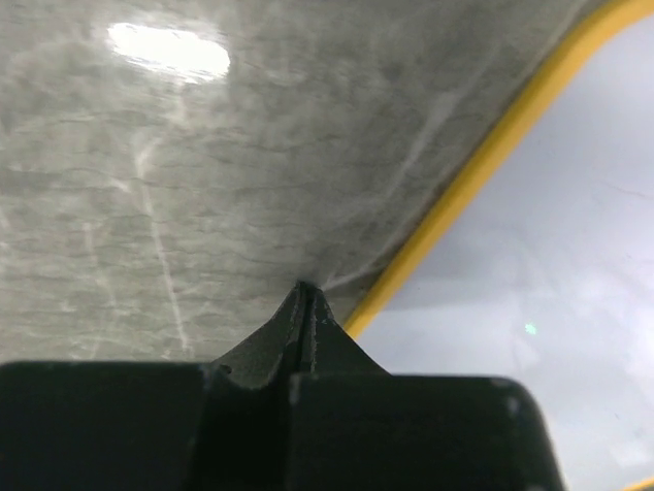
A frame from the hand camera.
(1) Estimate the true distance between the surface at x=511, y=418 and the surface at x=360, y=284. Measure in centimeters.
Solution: around 11.9 centimeters
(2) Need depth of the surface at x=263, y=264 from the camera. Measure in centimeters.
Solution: around 14.2 centimeters
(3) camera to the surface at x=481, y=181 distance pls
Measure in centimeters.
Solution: around 12.0 centimeters
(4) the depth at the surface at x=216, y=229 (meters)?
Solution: around 0.131 meters
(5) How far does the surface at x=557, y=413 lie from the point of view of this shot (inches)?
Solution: around 8.6 inches
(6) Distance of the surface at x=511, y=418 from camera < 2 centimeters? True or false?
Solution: false
